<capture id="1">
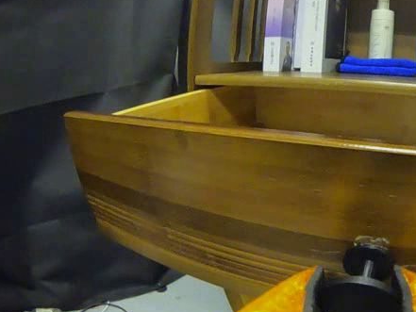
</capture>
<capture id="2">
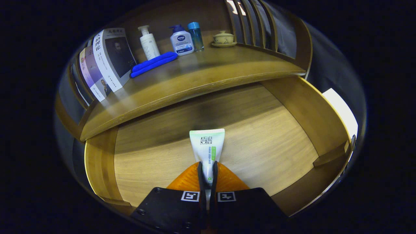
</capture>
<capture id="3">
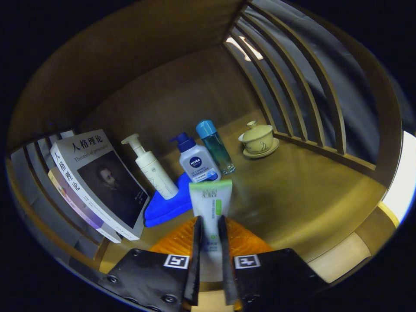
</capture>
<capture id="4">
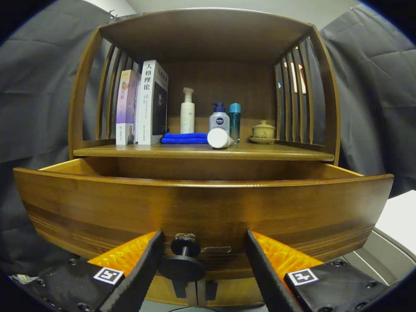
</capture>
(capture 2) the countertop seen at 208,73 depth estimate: 14.1 cm
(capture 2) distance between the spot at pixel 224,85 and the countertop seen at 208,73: 4.1 cm
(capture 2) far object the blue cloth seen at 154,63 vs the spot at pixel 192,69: the blue cloth seen at 154,63
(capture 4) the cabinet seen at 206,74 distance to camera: 60.6 cm
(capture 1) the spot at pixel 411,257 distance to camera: 12.0 cm
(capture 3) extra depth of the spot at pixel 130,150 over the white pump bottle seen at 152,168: 8.9 cm
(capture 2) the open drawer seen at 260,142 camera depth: 17.3 cm
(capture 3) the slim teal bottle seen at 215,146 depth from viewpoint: 28.4 cm
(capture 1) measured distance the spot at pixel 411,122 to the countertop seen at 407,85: 12.5 cm
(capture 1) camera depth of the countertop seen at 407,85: 25.2 cm
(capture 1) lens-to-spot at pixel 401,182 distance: 11.2 cm
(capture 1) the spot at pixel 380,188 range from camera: 11.9 cm
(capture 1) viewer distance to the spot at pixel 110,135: 22.8 cm
